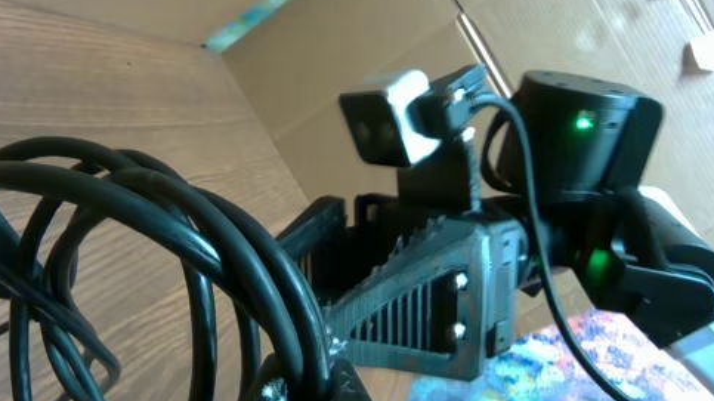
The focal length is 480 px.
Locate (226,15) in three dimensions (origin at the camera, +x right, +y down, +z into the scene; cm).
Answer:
(-24.0, -34.0, 87.1)

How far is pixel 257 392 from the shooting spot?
7.2 centimetres

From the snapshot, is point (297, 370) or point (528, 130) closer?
point (297, 370)

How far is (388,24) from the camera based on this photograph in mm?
926

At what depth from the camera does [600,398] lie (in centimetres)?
98.4

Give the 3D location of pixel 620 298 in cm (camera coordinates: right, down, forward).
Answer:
(14.0, 5.3, 26.8)

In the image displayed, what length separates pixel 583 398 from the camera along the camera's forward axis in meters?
0.990

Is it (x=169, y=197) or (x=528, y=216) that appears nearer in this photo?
(x=169, y=197)

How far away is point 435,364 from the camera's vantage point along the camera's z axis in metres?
0.195

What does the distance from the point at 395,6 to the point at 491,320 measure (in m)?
0.823

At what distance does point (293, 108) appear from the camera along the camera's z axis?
0.989 metres

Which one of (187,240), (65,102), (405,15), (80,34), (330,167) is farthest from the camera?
(330,167)

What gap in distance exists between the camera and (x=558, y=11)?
86.8 centimetres

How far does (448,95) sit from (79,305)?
0.368 m

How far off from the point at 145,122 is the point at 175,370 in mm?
342

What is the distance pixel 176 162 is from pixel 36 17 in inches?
9.33

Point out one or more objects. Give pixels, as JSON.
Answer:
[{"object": "cables", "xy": [294, 318]}]

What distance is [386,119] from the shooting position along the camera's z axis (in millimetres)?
215
